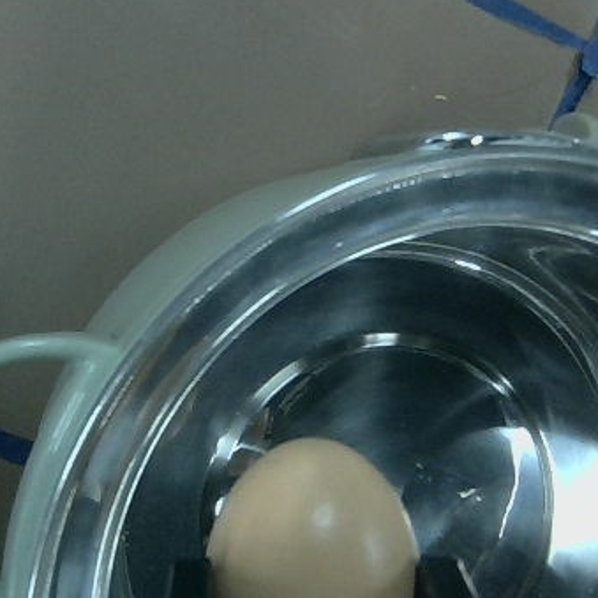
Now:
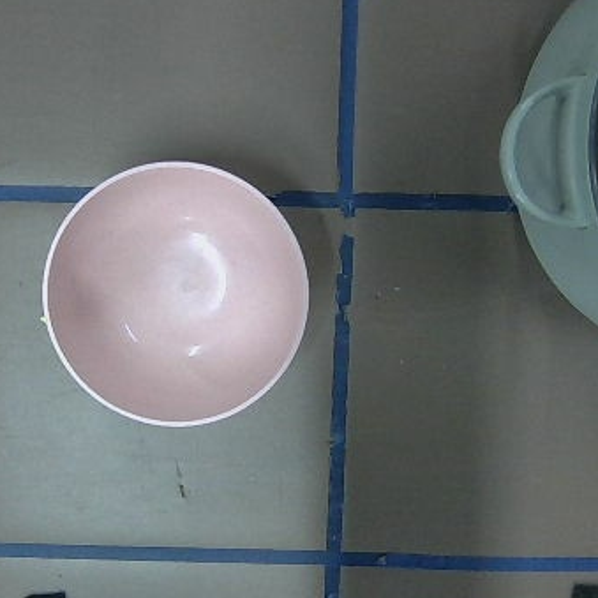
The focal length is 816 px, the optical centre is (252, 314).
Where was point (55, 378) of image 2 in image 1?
out of view
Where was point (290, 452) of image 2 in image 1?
out of view
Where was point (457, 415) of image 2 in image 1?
out of view
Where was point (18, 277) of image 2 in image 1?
out of view
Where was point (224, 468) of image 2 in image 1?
out of view
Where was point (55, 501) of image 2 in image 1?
out of view
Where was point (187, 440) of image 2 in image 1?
out of view
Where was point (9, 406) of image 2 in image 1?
out of view
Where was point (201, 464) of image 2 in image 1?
out of view
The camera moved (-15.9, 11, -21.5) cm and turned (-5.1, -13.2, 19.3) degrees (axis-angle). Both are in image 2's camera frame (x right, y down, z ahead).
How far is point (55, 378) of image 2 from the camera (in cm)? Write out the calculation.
Match in image 1: out of view, so can't triangulate
Estimated depth: about 52.7 cm
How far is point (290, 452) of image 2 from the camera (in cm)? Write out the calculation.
Match in image 1: out of view, so can't triangulate
Estimated depth: about 53.1 cm
